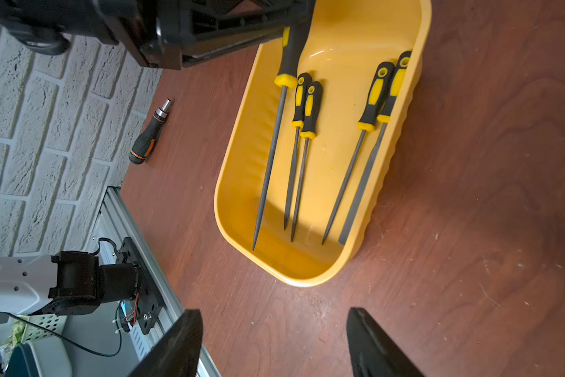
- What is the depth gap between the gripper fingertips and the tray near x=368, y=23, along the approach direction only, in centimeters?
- about 20.5 cm
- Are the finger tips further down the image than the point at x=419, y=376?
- no
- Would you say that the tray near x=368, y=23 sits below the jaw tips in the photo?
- no
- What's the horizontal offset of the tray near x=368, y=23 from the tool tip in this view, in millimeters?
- right by 87 mm
